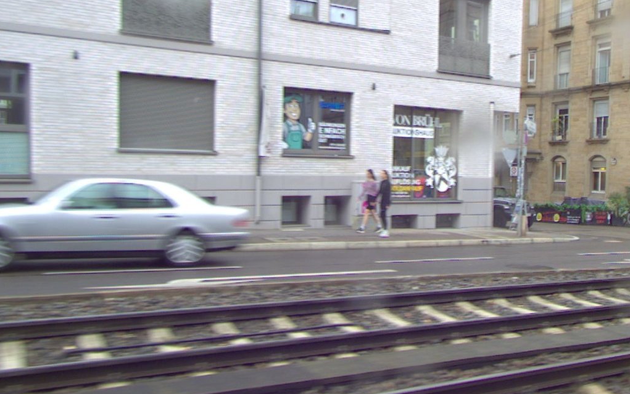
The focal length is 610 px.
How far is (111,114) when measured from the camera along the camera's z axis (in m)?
14.7

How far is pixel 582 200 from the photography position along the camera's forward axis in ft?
96.8

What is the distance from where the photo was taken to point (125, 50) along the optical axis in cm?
1481

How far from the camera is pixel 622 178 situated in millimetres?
32973

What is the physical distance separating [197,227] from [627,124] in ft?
97.7

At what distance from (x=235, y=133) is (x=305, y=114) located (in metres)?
2.22

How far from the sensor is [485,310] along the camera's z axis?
24.2 ft

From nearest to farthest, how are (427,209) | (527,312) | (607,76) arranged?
1. (527,312)
2. (427,209)
3. (607,76)

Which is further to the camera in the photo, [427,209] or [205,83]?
[427,209]

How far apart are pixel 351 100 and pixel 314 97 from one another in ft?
3.70

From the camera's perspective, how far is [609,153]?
33662 millimetres

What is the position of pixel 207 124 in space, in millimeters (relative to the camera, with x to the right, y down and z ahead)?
(-2741, -1797, 15926)

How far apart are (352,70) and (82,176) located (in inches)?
307

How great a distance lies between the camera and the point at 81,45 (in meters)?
14.4

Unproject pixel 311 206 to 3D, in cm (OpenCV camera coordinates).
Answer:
(-8, 27, 1720)

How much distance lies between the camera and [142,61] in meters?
15.0

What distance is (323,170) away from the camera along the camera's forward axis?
17.3m

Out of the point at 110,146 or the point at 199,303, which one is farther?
the point at 110,146

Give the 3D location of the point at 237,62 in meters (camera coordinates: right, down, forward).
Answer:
(-2.00, -3.36, 16.05)

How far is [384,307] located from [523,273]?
333 centimetres

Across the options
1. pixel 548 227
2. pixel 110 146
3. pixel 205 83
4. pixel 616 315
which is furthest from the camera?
pixel 548 227

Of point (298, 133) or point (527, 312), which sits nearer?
point (527, 312)

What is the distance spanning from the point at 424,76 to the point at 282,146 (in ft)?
17.0
